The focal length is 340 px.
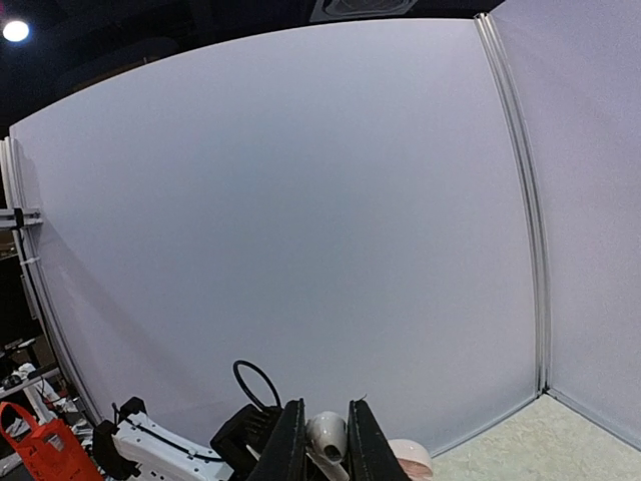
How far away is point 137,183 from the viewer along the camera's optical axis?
1.700 feet

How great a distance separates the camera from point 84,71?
1.945 meters

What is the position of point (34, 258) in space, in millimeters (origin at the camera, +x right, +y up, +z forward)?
(-528, -34, 473)

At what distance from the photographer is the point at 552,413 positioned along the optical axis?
61.0 centimetres

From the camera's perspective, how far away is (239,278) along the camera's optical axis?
1.862 feet

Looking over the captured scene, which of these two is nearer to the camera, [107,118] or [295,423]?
[295,423]

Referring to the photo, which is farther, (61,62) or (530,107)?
(61,62)

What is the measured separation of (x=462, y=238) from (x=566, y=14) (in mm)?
495

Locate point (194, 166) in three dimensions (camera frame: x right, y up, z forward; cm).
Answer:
(-21.2, 12.1, 53.5)

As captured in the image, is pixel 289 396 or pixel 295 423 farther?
pixel 289 396

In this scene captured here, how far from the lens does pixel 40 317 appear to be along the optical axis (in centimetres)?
48.3

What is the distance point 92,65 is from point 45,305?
2.384 meters

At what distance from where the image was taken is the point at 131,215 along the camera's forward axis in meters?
0.521

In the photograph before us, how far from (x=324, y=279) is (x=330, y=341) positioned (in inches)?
4.66

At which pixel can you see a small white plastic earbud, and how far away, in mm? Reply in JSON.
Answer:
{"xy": [330, 434], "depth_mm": 80}

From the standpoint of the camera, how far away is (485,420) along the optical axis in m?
0.711

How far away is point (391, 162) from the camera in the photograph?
0.602m

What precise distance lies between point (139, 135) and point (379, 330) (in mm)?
558
